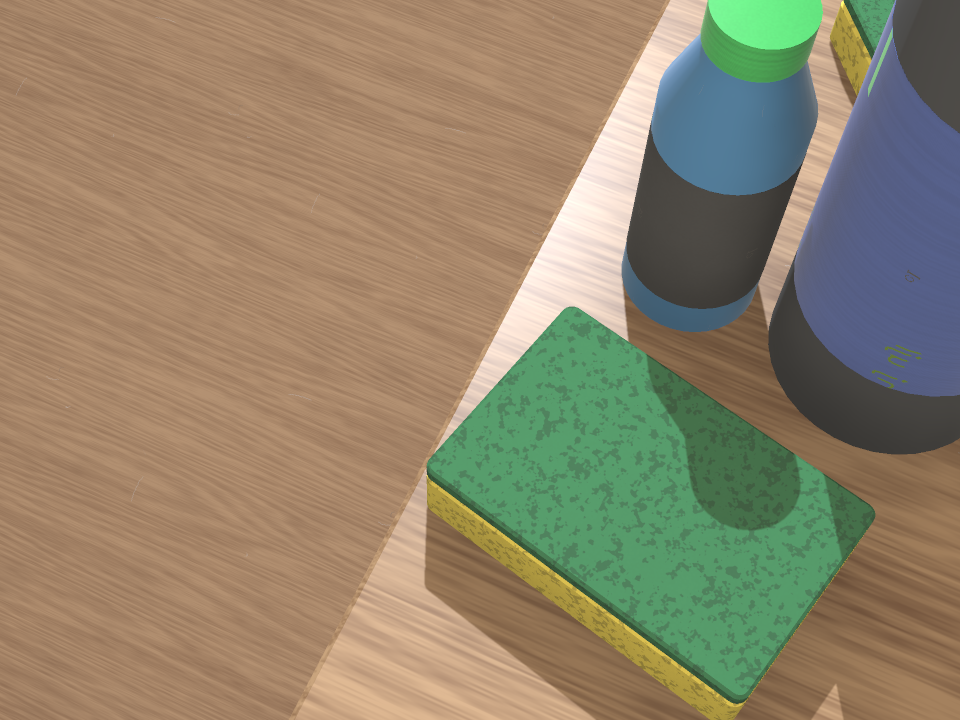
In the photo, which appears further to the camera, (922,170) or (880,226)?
(880,226)

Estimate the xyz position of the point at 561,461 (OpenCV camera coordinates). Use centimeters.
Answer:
(2.4, 3.0, 43.0)

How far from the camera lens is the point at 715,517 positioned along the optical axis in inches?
16.66

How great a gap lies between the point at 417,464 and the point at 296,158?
402mm

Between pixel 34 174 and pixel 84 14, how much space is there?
0.771 ft

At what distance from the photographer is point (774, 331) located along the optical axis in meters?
0.477

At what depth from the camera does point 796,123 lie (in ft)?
1.328

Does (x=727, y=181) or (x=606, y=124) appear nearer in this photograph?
(x=727, y=181)

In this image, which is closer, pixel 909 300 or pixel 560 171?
pixel 909 300

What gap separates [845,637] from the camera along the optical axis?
43.7cm

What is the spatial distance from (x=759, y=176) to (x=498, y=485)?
0.377 feet

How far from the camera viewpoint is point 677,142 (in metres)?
0.412

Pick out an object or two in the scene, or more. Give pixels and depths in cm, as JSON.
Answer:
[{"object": "sponge", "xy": [646, 511], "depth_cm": 42.3}]

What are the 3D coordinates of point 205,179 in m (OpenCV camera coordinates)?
(-0.305, -0.200, 1.632)

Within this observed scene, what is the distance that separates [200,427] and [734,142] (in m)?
1.144

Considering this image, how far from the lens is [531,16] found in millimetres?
1762

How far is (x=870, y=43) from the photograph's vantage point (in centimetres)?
51.6

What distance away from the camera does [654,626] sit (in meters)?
0.407
